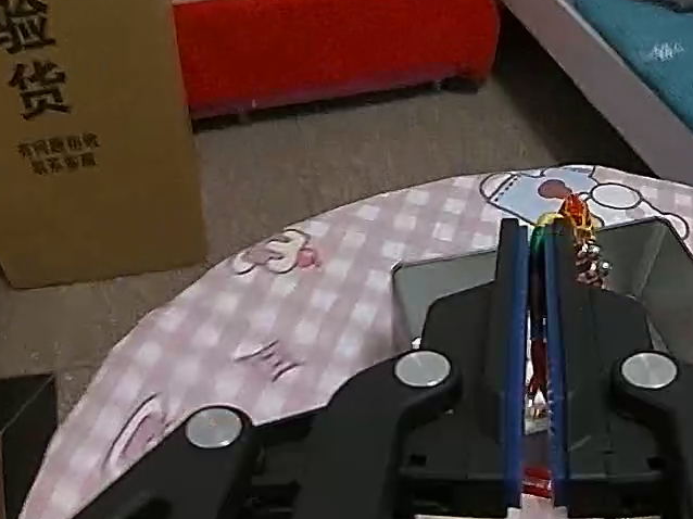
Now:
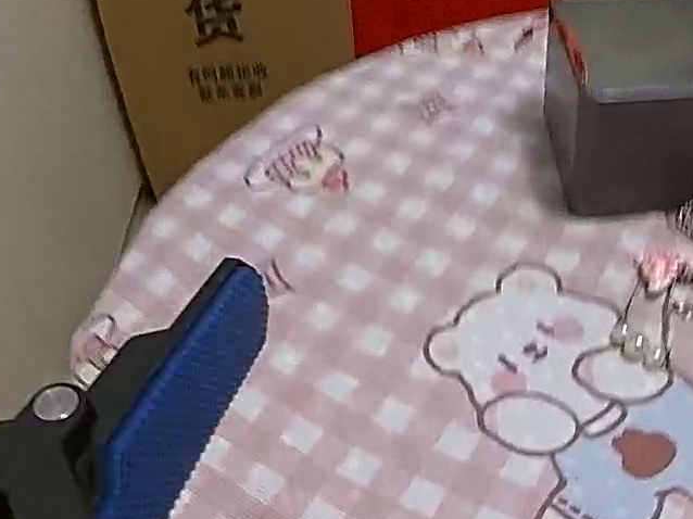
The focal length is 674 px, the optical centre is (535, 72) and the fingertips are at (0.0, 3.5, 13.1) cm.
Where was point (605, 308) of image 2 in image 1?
out of view
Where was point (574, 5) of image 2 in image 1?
[410, 271]
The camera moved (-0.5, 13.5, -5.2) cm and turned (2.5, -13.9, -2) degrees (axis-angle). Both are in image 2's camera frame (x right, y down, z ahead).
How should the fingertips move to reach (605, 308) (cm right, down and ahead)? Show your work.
Same point in image 1: out of view, so can't triangulate
Depth by eye ≈ 25.6 cm
Right of the camera ≈ 2.8 cm
Down from the camera ≈ 9.4 cm
From the fingertips = (right, down, depth) - fingertips = (2.8, 9.4, 25.6) - (0.0, 3.5, 13.1) = (2.8, 5.9, 12.5) cm
Between the fingers? no
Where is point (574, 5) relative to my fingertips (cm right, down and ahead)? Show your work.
Same point in image 1: (410, 271)
Lens distortion: small
Corrected for the turn = (410, 271) rotated by (-2.5, 13.9, 2) degrees = (567, 298)
Shift in y = 298 - 5 = 293 px
Pixels from centre = 298 - 72 = 226 px
Depth = (focal length * move down - pixels from centre * move ahead) / shift = (674 * 13.5 - 226 * (-5.2)) / 293 = (9099 - (-1175.2)) / 293 = 10274.2 / 293 = 35.1 cm
Right of the camera = (x - centre x) * depth / focal length = (574 - 535) * 35.1 / 674 = 2.0 cm
Down from the camera = (y - centre y) * depth / focal length = (5 - 72) * 35.1 / 674 = -3.5 cm
From the fingertips = (right, down, depth) - fingertips = (2.0, -3.5, 35.1) - (0.0, 3.5, 13.1) = (2.0, -7.0, 22.0) cm
Between the fingers? no
